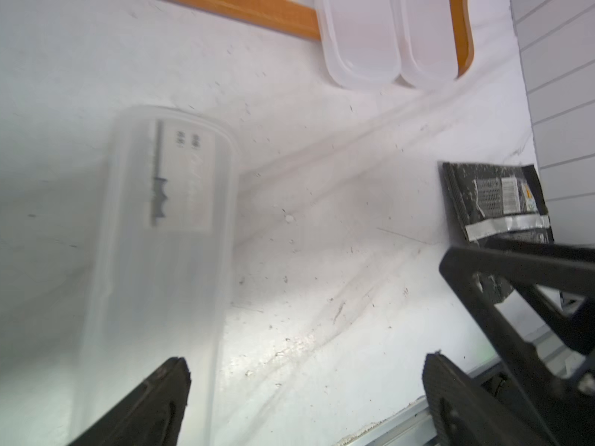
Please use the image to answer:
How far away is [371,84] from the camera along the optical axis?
0.819 ft

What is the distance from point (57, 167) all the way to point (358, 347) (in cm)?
25.2

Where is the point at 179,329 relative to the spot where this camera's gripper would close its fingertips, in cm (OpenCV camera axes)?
(-7.7, 1.6, 7.0)

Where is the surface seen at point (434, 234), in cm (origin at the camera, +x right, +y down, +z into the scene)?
(15.6, 1.3, 28.5)

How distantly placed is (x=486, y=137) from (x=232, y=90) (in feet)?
1.140

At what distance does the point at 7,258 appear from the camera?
131 mm

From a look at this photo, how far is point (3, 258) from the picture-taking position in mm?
130

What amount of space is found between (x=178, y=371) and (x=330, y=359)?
16.0 cm

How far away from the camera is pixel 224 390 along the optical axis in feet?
0.573

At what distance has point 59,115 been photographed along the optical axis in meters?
0.144

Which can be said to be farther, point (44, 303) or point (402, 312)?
point (402, 312)

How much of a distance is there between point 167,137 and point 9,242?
0.098m

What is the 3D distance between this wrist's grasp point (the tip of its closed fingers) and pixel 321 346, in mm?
128

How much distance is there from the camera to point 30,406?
13.1 cm

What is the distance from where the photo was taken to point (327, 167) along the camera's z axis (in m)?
0.227

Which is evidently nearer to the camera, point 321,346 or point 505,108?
point 321,346

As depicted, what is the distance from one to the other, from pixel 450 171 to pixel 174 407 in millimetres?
323

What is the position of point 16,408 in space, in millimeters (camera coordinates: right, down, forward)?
(-146, 90, 129)

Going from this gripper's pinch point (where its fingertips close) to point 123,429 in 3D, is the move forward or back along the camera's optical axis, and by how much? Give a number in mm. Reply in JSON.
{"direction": "back", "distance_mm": 36}

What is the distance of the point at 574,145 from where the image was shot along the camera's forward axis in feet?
1.340

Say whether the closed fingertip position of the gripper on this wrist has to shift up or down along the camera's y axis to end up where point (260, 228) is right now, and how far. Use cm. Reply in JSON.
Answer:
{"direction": "up", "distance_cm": 4.6}

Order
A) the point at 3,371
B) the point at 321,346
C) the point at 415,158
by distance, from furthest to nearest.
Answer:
1. the point at 415,158
2. the point at 321,346
3. the point at 3,371

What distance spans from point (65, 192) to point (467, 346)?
15.72 inches

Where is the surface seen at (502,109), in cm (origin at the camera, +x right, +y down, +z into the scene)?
(30.7, -15.8, 37.6)

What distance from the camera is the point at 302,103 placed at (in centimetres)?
21.8

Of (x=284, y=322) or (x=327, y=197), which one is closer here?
(x=284, y=322)

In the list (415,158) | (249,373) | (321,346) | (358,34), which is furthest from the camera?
(415,158)
